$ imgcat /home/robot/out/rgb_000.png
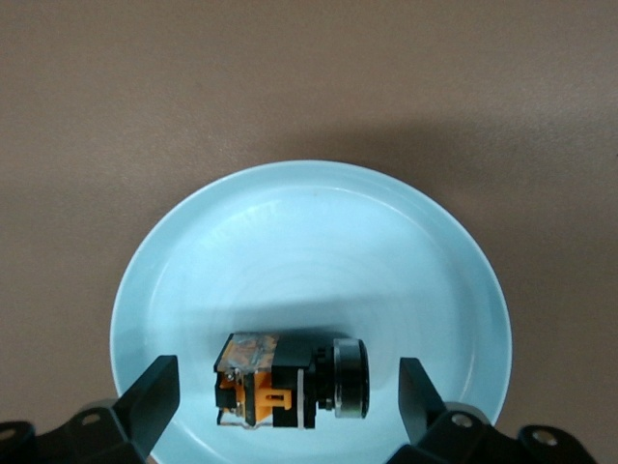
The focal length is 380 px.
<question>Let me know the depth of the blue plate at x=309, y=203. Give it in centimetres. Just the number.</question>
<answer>17.2</answer>
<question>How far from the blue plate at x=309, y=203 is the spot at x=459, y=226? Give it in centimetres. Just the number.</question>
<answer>6.7</answer>
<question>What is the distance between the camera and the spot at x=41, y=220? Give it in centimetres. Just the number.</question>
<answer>18.4</answer>
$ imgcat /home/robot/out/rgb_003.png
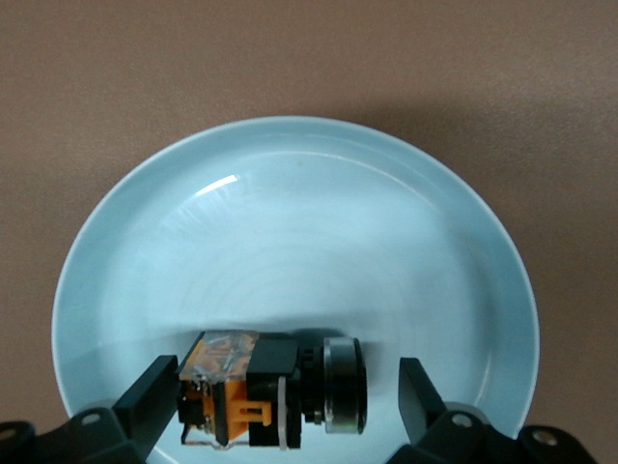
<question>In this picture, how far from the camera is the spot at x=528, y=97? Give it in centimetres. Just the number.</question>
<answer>14.0</answer>
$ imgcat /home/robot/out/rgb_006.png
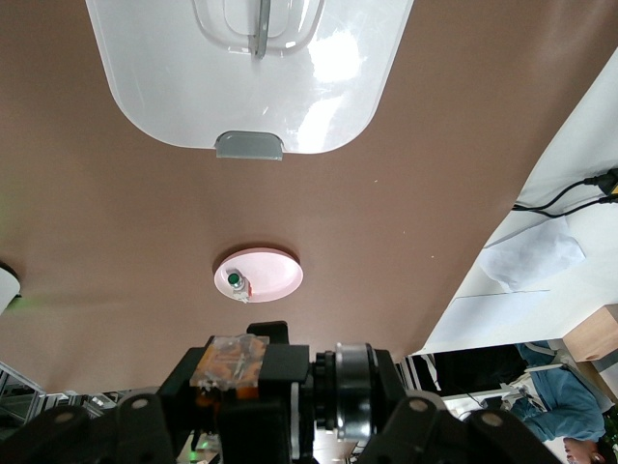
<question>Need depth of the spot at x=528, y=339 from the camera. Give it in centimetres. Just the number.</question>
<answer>135.4</answer>
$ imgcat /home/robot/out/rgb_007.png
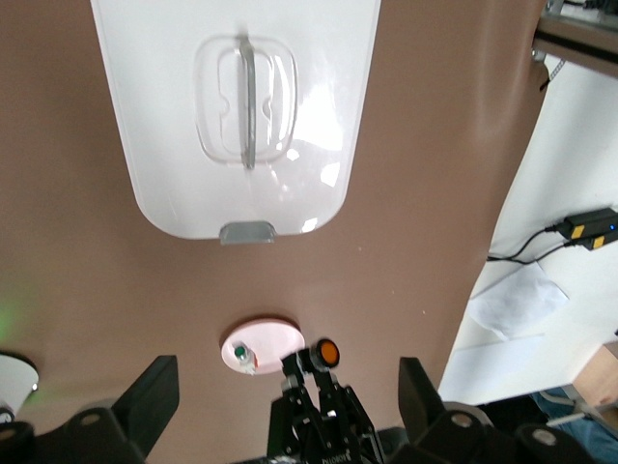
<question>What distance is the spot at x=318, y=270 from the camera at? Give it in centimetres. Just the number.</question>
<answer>73.2</answer>
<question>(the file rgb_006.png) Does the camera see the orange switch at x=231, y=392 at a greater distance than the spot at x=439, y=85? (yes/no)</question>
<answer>no</answer>
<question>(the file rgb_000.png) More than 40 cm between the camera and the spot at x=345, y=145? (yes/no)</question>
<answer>no</answer>
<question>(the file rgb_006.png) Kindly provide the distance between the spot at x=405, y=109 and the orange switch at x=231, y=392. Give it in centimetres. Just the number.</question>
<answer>49.5</answer>
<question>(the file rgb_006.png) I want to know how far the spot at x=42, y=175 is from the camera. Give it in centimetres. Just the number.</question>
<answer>53.5</answer>
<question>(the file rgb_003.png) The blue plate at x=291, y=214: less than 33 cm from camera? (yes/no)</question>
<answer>yes</answer>
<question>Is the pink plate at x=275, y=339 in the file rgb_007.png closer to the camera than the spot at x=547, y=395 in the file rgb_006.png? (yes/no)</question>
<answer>yes</answer>
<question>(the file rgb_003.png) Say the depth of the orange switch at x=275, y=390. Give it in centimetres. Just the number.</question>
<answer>12.9</answer>
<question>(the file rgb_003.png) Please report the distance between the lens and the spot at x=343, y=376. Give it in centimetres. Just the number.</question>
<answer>13.4</answer>
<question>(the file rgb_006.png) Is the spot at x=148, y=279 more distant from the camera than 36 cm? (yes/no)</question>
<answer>yes</answer>
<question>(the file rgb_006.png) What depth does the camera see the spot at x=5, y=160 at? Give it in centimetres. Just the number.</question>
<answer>50.8</answer>
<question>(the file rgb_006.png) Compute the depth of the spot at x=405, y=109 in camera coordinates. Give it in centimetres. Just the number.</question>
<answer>53.2</answer>
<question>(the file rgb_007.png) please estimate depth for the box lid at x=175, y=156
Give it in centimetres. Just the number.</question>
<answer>37.4</answer>
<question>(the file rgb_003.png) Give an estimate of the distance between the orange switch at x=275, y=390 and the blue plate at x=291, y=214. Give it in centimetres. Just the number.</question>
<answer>6.4</answer>
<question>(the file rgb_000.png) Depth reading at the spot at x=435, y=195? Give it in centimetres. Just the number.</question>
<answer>17.7</answer>
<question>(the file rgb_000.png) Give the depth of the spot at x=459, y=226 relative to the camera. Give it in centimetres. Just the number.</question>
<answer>16.1</answer>
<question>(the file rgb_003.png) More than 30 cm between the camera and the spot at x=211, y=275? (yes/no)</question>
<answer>no</answer>
